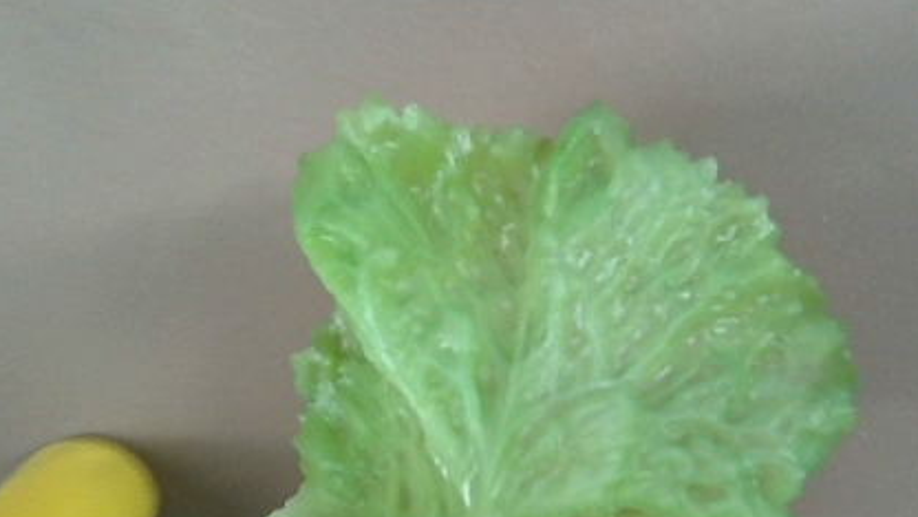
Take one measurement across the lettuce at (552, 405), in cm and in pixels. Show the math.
Real span: about 10.8 cm
Endpoints: (296, 373), (834, 442)
Span in the image = sqrt((834 - 296)^2 + (442 - 373)^2) = 542 px
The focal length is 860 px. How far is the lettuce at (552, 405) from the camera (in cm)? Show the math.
Distance = focal length * real span / span in the image = 860 * 10.8 / 542 = 17.1 cm
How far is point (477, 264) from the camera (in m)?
0.157
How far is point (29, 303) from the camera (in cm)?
28.5
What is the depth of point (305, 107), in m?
0.268
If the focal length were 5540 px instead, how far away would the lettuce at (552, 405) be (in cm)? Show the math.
Distance = focal length * real span / span in the image = 5540 * 10.8 / 542 = 110.4 cm
